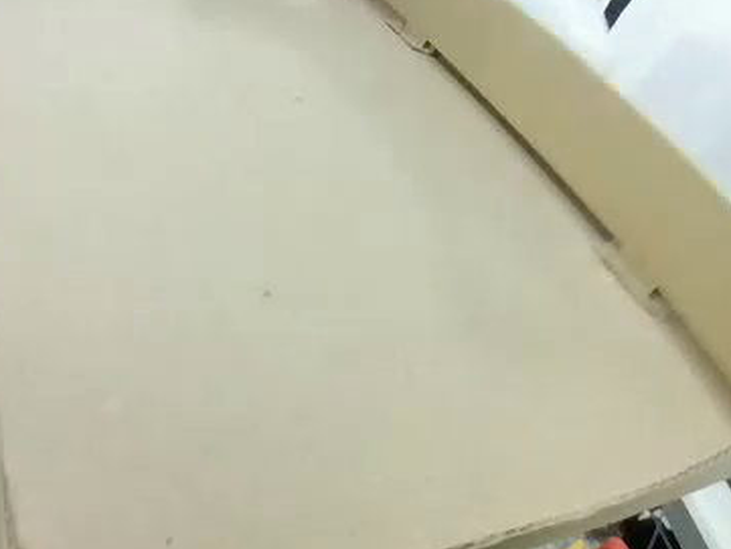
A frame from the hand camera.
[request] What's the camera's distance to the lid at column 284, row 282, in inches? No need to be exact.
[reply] 7in
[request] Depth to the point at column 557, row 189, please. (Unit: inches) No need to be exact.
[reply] 12in
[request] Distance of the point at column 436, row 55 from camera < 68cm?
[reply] yes
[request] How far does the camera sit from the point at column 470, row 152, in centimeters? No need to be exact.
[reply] 29cm
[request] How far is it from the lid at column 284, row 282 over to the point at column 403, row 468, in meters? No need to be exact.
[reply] 0.06m
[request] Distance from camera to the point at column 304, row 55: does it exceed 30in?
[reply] no
